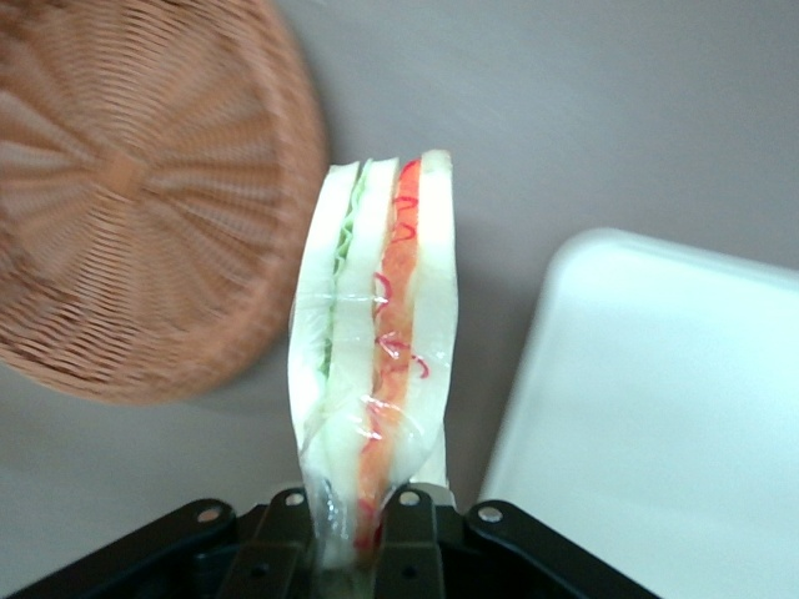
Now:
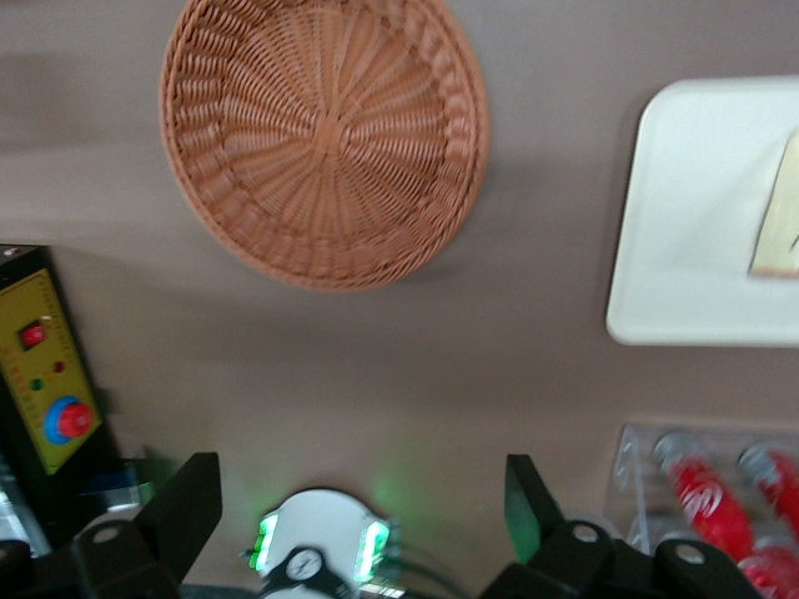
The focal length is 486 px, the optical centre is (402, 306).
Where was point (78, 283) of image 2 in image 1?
out of view
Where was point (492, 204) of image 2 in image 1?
hidden
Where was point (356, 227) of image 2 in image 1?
[139, 311]
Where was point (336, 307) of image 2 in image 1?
[100, 415]
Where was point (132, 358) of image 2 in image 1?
out of view
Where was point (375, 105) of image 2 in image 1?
[192, 151]
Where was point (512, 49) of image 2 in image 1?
[393, 126]
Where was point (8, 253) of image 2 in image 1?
out of view
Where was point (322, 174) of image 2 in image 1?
[107, 225]
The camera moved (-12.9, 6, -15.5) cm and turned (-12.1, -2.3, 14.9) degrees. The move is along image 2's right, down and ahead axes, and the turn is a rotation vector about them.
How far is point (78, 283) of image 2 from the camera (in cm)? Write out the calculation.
Same point in image 1: out of view, so can't triangulate
Estimated depth: about 58.0 cm
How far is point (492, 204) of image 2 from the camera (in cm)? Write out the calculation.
Same point in image 1: hidden, so can't triangulate
Estimated depth: about 49.4 cm
